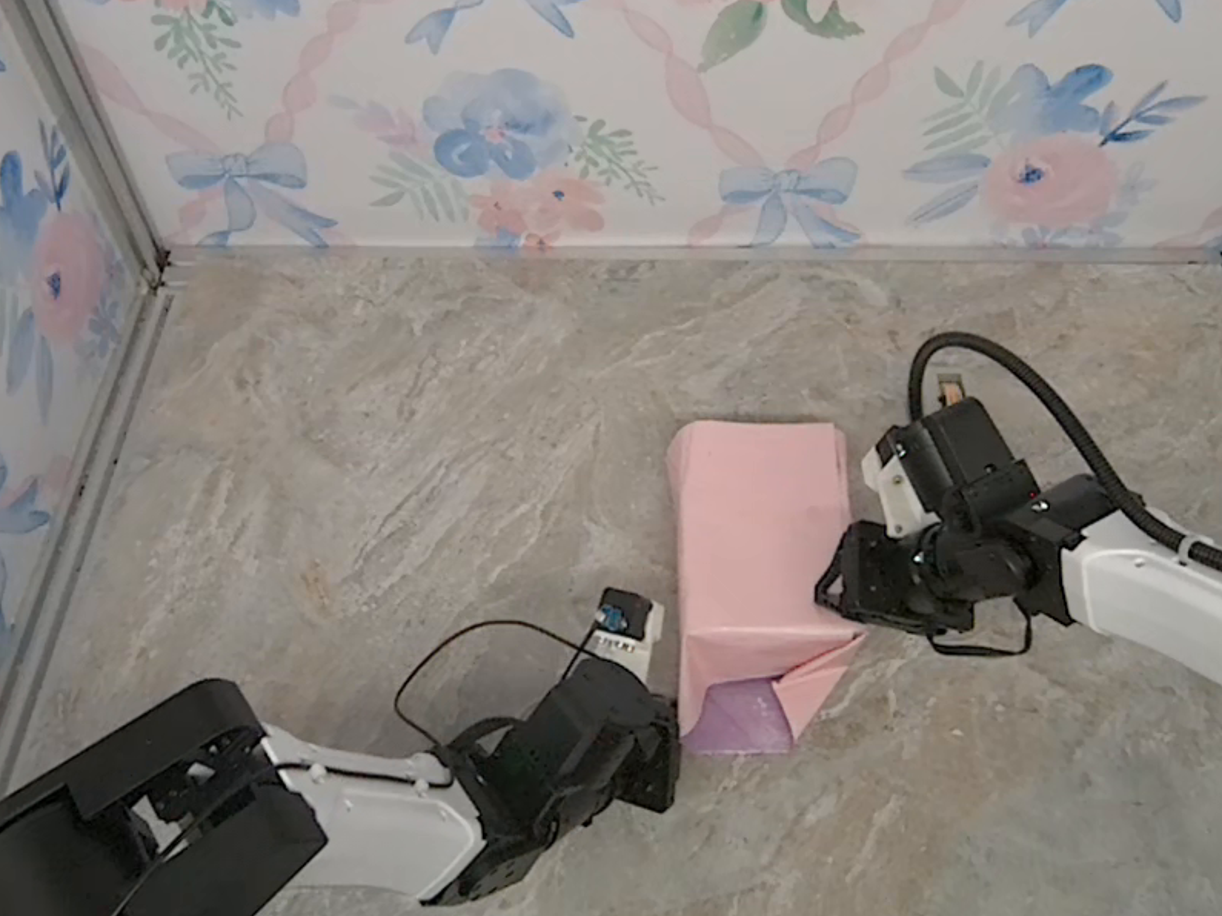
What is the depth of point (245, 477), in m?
1.064
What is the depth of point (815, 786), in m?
0.885
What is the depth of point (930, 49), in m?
1.096
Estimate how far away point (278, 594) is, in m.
0.984
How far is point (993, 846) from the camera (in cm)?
85.7
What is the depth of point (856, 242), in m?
1.289
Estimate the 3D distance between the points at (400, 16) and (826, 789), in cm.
76.8
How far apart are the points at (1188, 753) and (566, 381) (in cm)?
62.8
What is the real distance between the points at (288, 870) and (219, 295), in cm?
85.9
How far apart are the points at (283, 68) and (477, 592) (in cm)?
53.6
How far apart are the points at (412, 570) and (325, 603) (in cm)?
7.8
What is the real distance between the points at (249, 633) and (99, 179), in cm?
50.9
